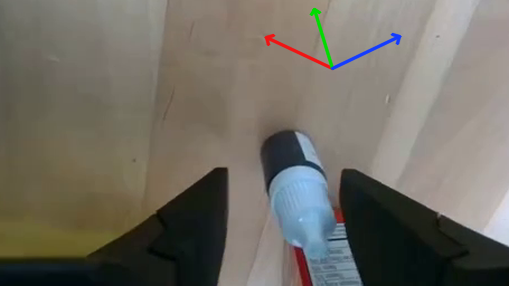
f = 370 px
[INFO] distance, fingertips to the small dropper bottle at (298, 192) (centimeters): 1.2
